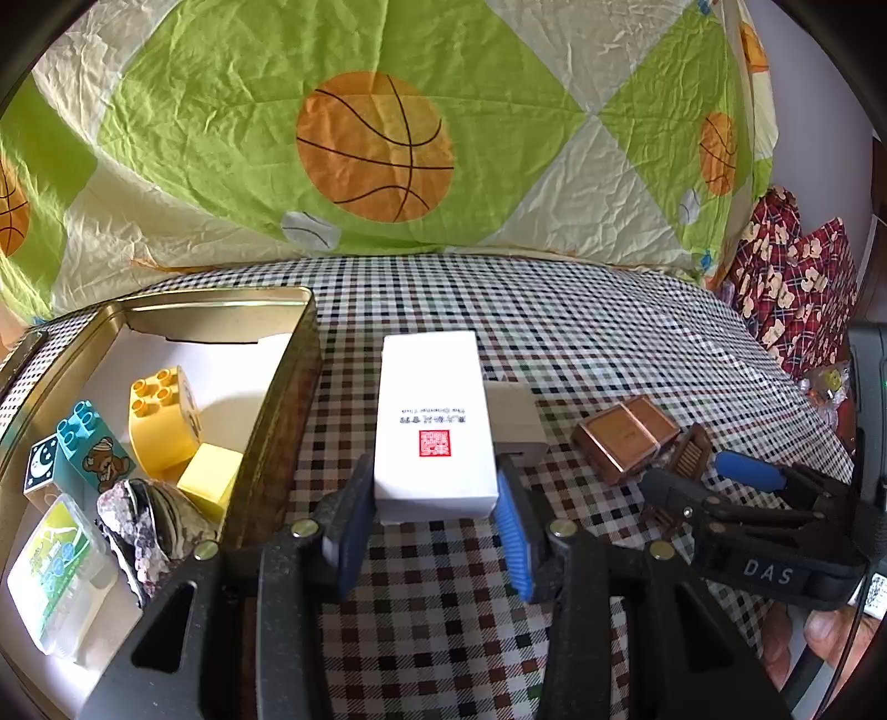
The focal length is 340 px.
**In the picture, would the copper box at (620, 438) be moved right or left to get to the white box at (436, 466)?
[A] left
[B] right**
A

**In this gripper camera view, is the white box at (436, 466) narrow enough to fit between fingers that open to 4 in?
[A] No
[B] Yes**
B

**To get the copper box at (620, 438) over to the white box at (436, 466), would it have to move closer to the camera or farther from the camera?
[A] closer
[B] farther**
A

